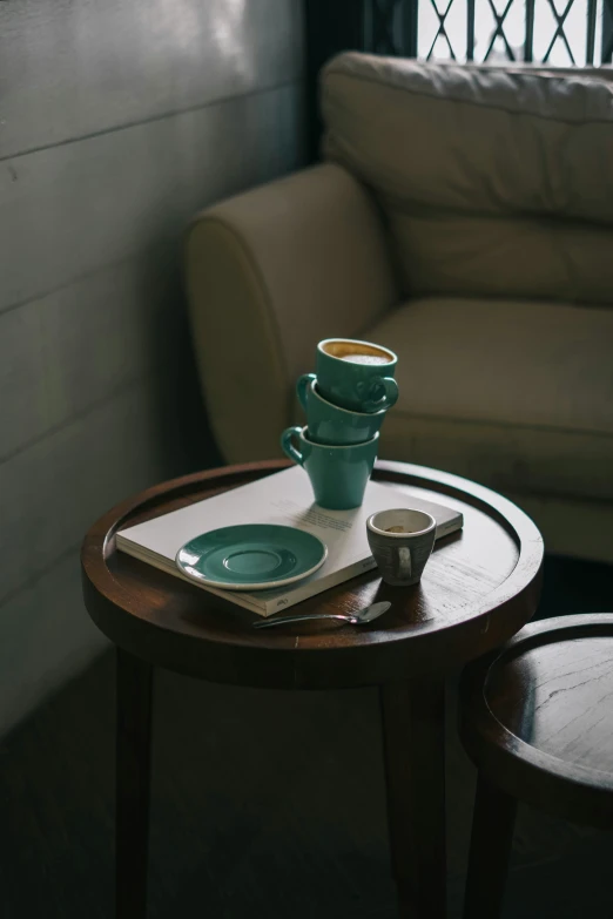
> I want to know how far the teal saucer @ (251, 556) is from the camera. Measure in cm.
166
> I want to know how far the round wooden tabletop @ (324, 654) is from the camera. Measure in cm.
152
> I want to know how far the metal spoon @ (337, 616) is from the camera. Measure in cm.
157
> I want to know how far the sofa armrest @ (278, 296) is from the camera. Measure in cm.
231
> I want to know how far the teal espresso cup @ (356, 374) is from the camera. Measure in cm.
172
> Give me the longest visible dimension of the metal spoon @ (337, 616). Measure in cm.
13
